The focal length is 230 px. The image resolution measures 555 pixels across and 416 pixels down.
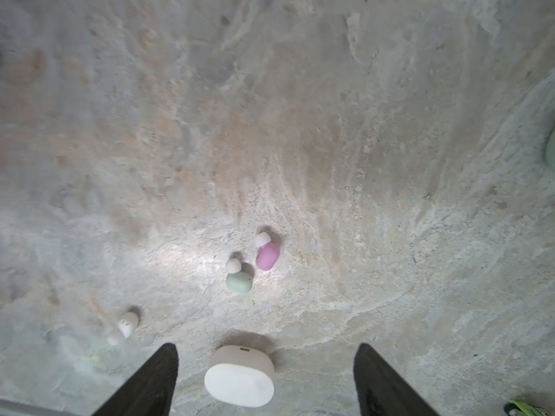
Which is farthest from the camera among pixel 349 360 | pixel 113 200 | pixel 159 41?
pixel 349 360

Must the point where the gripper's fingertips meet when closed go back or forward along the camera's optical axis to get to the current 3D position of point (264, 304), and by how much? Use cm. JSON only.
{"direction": "forward", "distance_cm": 10.4}

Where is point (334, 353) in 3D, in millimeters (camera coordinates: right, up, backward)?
(50, -121, -203)

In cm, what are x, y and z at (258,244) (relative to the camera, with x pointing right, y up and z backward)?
(-1.5, -2.7, -17.4)

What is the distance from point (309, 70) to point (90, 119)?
0.158 meters

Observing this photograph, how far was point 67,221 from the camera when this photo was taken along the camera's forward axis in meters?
0.181

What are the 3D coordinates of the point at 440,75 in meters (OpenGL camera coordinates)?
(0.101, 0.076, -0.159)

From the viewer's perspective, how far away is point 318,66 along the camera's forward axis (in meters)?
0.158

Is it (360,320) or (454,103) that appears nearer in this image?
(454,103)

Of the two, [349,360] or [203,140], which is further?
[349,360]

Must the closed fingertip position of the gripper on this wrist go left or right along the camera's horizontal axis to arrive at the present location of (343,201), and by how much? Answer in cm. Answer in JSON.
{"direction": "right", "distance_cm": 5.6}

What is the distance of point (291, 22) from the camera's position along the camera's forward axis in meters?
0.153

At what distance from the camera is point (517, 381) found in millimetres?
206

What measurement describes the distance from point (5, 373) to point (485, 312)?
46.6cm

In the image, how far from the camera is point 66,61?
15.8 centimetres

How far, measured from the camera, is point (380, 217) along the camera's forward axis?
0.178 metres

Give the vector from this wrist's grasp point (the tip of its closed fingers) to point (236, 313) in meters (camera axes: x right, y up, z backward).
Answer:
(-0.028, -0.030, -0.107)

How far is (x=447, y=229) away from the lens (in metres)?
0.179

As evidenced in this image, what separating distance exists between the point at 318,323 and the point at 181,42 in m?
0.221

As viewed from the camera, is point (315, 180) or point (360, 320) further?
point (360, 320)

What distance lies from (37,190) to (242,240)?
17.1 cm

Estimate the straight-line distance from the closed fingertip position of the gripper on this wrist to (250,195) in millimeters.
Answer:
108

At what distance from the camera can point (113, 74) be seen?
0.159m

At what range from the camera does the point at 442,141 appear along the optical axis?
167 millimetres

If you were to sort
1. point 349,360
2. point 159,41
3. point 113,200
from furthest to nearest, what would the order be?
point 349,360 → point 113,200 → point 159,41

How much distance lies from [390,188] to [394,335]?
0.387ft

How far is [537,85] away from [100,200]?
0.306m
